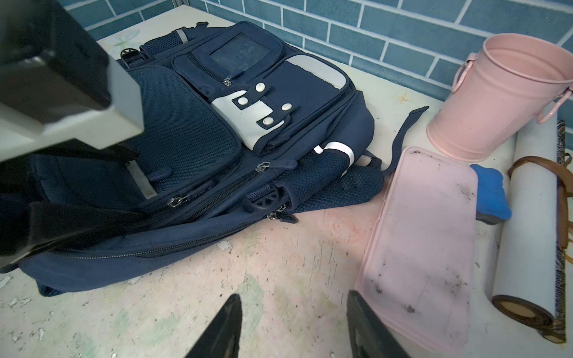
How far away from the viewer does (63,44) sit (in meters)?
0.067

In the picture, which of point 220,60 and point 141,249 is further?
point 220,60

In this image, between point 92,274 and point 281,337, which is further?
point 281,337

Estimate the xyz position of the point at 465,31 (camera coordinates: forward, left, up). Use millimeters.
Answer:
(318, -274, 232)

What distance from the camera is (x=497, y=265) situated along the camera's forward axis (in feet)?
0.691

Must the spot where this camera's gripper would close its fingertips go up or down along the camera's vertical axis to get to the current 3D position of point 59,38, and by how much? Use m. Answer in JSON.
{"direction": "up", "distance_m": 0.096}

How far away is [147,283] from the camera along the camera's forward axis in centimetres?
21.1

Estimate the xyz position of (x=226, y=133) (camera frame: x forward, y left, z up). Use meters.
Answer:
(0.233, 0.075, 0.058)

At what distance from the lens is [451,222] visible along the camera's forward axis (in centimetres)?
21.3

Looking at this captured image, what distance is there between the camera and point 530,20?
27.5cm

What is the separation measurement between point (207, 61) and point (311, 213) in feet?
0.957

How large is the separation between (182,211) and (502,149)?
44.6 centimetres

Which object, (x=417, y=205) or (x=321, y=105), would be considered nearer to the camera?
(x=417, y=205)

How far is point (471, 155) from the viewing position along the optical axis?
28.4 centimetres

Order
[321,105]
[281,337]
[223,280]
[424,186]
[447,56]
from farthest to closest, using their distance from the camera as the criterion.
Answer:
[447,56] > [321,105] > [424,186] > [223,280] > [281,337]

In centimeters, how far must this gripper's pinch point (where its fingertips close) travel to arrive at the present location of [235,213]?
11.7

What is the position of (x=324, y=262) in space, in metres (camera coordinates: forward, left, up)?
(0.223, -0.037, -0.078)

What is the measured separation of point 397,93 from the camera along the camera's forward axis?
1.242 feet

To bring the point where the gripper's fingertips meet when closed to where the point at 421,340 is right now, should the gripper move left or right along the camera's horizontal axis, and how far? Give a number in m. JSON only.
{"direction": "right", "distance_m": 0.111}

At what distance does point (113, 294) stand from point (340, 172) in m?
0.266

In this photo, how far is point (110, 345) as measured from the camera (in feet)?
0.605

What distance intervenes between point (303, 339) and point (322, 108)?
9.68 inches

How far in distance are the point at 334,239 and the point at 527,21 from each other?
38.7cm

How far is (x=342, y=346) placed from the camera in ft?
0.605

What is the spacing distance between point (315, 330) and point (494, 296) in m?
0.174

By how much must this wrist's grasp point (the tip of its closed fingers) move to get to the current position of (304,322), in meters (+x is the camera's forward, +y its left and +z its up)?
(0.099, -0.014, -0.071)

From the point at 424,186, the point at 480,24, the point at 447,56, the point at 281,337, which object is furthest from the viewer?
the point at 447,56
